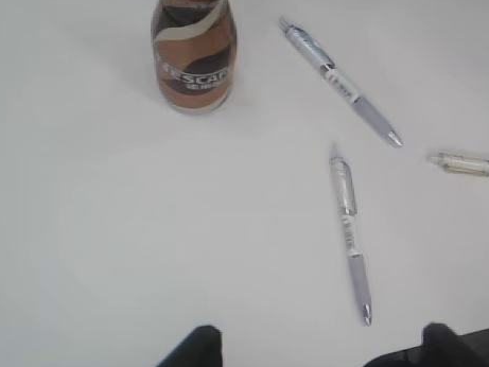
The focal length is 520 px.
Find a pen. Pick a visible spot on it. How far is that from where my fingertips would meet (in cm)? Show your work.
Where the fingertips would meet: at (322, 362), depth: about 12.0 cm
Pen: at (296, 35), depth: about 44.7 cm
Ahead = object depth - fingertip depth = 44.7 - 12.0 = 32.7 cm
Right of the fingertips: about -1.6 cm
Down from the fingertips: about -19.3 cm
Straight-line distance = sqrt(ahead^2 + right^2 + down^2) = sqrt(32.7^2 + (-1.6)^2 + (-19.3)^2) = 38.0 cm
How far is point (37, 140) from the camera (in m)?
0.383
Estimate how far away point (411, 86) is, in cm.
46.8
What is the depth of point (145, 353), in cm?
36.9
